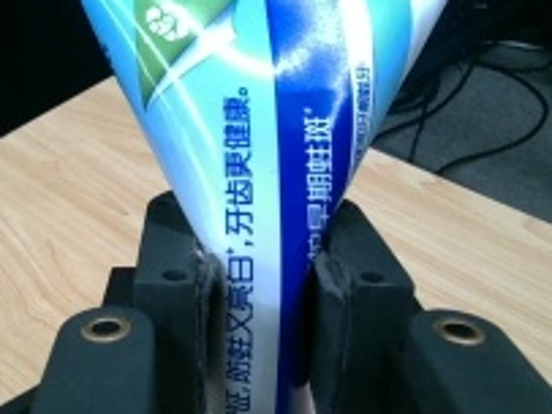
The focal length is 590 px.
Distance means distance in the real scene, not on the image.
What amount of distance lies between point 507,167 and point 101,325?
1488mm

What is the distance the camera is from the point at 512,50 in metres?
1.836

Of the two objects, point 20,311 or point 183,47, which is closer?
point 183,47

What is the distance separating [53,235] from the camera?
42.0cm

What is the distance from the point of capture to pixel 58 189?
0.457 metres

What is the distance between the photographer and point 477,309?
0.368m

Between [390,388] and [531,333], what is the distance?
0.309m

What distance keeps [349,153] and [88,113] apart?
19.43 inches

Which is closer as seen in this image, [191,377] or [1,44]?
[191,377]

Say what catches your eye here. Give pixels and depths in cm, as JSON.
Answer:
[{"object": "tube", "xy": [265, 96], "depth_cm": 8.1}]

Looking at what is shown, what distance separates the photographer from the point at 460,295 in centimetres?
37.6

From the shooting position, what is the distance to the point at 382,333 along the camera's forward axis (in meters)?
0.078

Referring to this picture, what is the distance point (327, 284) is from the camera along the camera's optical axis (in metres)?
0.081

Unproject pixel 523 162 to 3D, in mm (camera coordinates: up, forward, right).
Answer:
(104, 1459, 568)

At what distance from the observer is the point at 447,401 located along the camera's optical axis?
0.207 feet

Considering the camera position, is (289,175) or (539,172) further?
(539,172)

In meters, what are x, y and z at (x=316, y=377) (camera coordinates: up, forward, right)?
(-0.025, 0.087, 0.006)

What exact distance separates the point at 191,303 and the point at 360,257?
0.024m
